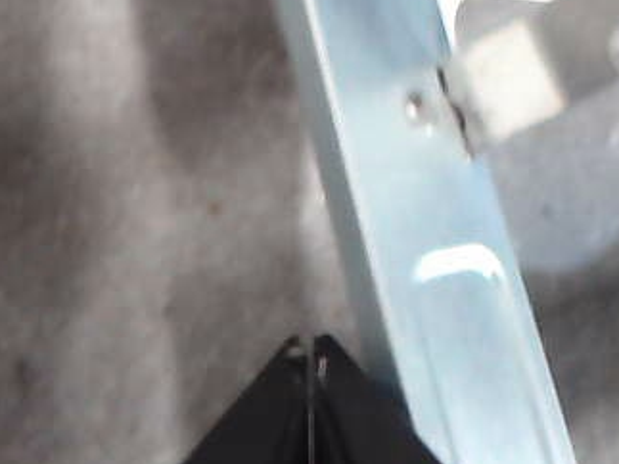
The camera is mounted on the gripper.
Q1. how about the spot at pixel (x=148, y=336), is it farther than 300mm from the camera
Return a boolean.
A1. False

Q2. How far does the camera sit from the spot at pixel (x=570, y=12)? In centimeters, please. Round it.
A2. 13cm.

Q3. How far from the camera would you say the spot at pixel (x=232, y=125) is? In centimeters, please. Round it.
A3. 17cm.

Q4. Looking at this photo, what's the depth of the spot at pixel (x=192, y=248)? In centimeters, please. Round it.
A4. 16cm.

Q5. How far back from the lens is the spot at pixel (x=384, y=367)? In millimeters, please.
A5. 118mm.

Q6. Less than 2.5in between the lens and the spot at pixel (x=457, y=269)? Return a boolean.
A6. False

